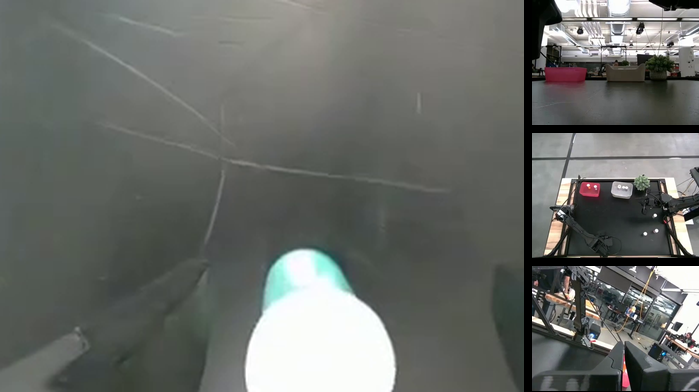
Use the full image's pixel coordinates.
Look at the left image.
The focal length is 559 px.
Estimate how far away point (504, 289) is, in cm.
10.2
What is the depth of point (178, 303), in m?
0.084
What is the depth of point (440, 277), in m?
0.163
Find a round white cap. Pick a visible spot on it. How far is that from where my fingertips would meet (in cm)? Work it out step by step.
Where the fingertips would meet: at (357, 284), depth ≈ 11.0 cm
Round white cap: at (319, 368), depth ≈ 10.1 cm
Ahead = object depth - fingertip depth = 10.1 - 11.0 = -0.9 cm
Right of the fingertips ≈ -0.7 cm
Down from the fingertips ≈ 1.4 cm
Distance = √(ahead² + right² + down²) = √((-0.9)² + (-0.7)² + 1.4²) = 1.8 cm
